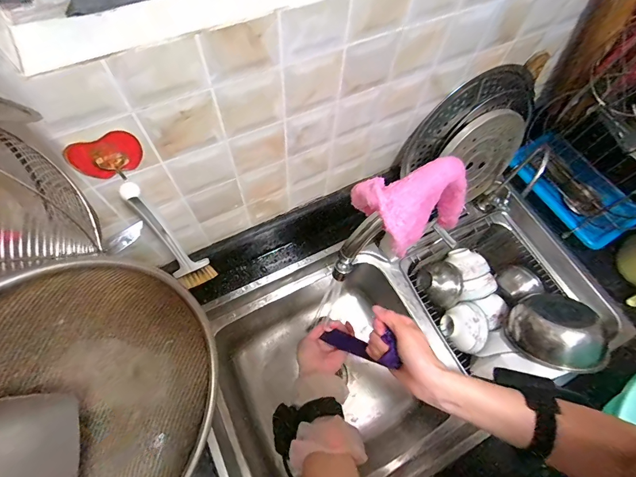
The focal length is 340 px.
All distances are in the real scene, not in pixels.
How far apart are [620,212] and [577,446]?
561 millimetres

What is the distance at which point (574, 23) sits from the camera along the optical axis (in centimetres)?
53.2

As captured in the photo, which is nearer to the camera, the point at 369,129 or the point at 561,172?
the point at 369,129

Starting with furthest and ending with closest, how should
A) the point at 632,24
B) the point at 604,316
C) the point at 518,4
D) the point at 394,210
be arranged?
the point at 604,316
the point at 632,24
the point at 518,4
the point at 394,210

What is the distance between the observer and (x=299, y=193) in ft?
1.891

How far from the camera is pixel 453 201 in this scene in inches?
17.41

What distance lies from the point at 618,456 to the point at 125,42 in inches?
23.07

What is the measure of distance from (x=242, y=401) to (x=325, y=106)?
0.627 m

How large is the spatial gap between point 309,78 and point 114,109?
194 mm

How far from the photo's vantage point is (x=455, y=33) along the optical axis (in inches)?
16.91

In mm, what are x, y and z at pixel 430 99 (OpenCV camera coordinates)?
(172, -213, 514)

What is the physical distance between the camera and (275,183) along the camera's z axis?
52.3 cm

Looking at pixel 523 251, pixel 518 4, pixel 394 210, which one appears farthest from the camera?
pixel 523 251

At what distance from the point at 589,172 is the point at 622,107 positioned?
0.186 metres

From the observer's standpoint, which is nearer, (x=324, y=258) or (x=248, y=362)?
(x=324, y=258)

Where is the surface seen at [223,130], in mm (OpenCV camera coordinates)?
(-104, -120, 373)

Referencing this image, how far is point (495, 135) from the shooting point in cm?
63.8

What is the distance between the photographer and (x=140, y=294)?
0.224 meters

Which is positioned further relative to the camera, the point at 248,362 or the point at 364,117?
the point at 248,362

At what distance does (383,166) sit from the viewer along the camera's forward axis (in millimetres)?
637

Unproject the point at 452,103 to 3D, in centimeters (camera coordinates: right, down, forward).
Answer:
(22.3, -22.3, 55.6)

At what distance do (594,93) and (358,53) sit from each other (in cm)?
49.7

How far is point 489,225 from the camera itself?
799mm
